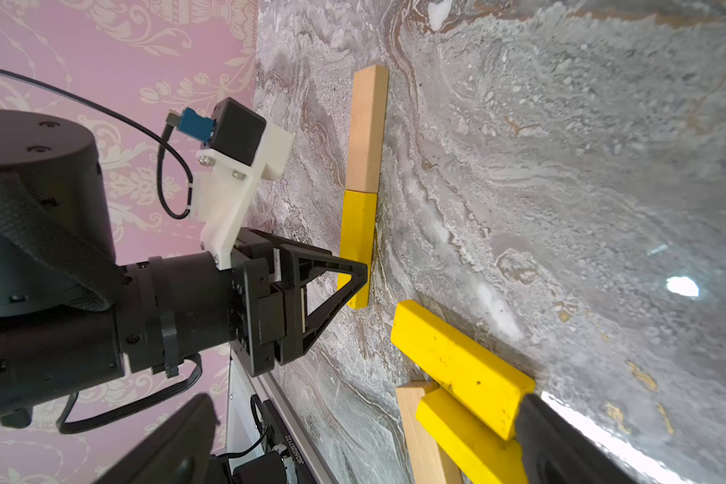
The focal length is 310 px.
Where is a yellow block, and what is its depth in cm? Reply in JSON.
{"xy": [487, 384], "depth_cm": 16.4}
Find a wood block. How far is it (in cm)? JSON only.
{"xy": [487, 455], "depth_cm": 15.5}
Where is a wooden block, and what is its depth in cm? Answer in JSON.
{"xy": [372, 79], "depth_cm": 23.7}
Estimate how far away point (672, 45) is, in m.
0.117
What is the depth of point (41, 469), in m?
0.507
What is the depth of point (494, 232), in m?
0.175
